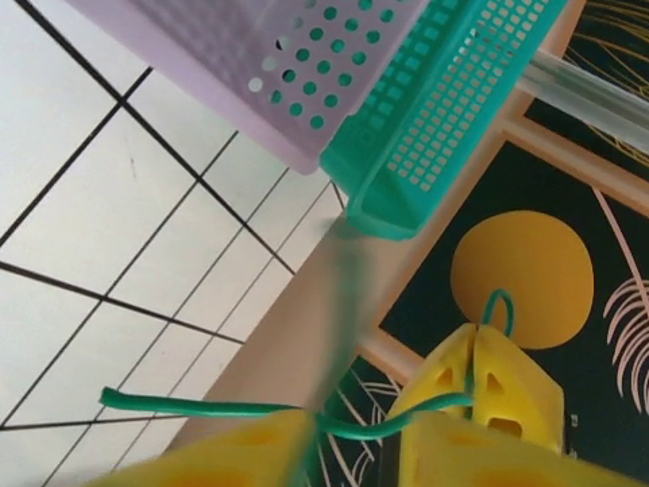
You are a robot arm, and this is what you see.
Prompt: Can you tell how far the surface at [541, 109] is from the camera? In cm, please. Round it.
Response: 72 centimeters.

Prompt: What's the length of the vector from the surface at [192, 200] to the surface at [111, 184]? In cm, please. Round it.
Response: 8 centimeters.

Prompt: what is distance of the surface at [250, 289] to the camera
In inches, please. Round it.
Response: 22 inches.

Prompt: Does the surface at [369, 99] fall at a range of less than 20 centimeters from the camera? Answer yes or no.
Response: No.

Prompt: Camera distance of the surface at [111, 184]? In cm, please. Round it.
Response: 30 centimeters.

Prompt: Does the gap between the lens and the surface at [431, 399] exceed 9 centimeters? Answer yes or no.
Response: Yes.

